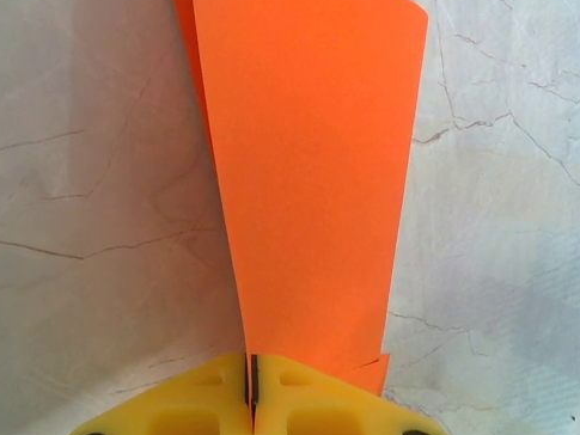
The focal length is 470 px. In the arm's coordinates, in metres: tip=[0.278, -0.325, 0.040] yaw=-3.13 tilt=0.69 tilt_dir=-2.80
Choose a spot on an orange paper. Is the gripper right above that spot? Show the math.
Orange paper: pixel (305, 49)
Going straight down, the gripper lands at: (196, 338)
Offset right in the picture ≈ 0.030 m
Offset up in the picture ≈ 0.065 m
Picture right, in the arm's axes = (cos(yaw), sin(yaw)) = (cos(-3.13), sin(-3.13)) = (-1.000, -0.012)
Picture up, in the arm's axes = (-sin(yaw), cos(yaw)) = (0.012, -1.000)
Move = offset right × picture right + offset up × picture up = 0.030 × (-1.000, -0.012) + 0.065 × (0.012, -1.000) = (-0.029, -0.065) m
Goal = tip + move = (0.278, -0.325) + (-0.029, -0.065) = (0.249, -0.390) m
Length of the move = √((-0.029)² + (-0.065)²) = 0.071 m
Lined up (within 0.02 m)? 0.071 ≥ 0.02, so no
